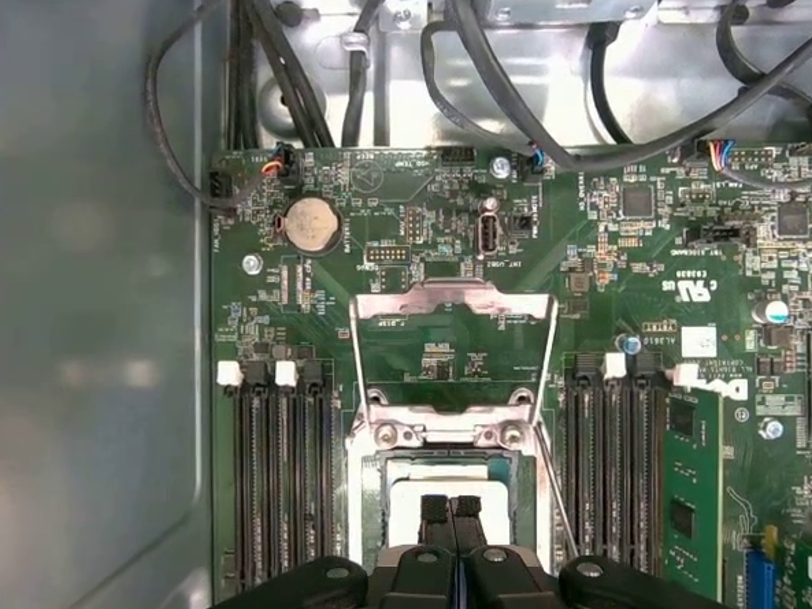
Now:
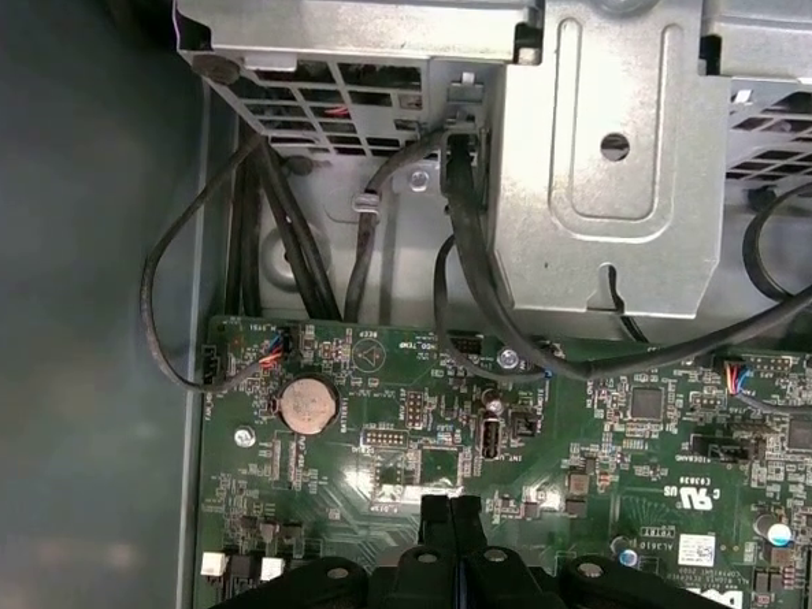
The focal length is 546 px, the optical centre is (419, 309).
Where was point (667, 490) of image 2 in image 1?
[665, 285]
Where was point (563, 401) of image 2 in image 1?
[557, 205]
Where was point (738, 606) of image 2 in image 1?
[744, 395]
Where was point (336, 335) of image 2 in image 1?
[334, 160]
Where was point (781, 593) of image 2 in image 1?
[784, 377]
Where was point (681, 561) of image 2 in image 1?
[684, 354]
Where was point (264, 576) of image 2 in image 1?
[280, 380]
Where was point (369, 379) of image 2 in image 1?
[368, 199]
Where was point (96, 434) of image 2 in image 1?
[110, 194]
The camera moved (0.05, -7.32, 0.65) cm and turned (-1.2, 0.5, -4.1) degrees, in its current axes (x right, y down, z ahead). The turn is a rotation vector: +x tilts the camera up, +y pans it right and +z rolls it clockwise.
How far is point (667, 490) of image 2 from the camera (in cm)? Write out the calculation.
Same point in image 1: (665, 285)
Lens distortion: small
With the camera's turn undone = (665, 285) rotated by (1.2, -0.5, 4.1) degrees = (661, 291)
Disparity in y = 291 − 490 = -199 px
Pixels from centre = 291 − 309 = -18 px
Depth = (focal length × move down − pixels from centre × move ahead) ÷ disparity = (546 × (-7.32) − (-18) × 0.65) ÷ (-199) = (-3996.72 − (-11.7)) ÷ (-199) = -3985.02 ÷ (-199) = 20.0 cm
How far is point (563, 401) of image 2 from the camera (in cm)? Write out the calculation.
Same point in image 1: (557, 205)
Lens distortion: small
With the camera's turn undone = (557, 205) rotated by (1.2, -0.5, 4.1) degrees = (560, 203)
Disparity in y = 203 − 401 = -198 px
Pixels from centre = 203 − 309 = -106 px
Depth = (focal length × move down − pixels from centre × move ahead) ÷ disparity = (546 × (-7.32) − (-106) × 0.65) ÷ (-198) = (-3996.72 − (-68.9)) ÷ (-198) = -3927.82 ÷ (-198) = 19.8 cm
